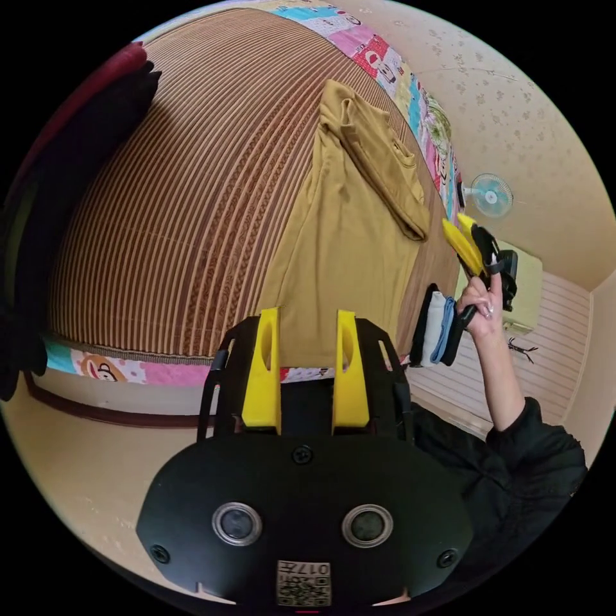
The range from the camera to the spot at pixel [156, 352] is 19.5 cm.
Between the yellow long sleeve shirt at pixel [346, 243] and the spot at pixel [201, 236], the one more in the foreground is the spot at pixel [201, 236].
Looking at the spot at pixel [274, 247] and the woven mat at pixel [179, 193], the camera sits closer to the woven mat at pixel [179, 193].
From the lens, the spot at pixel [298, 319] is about 31.1 cm away.
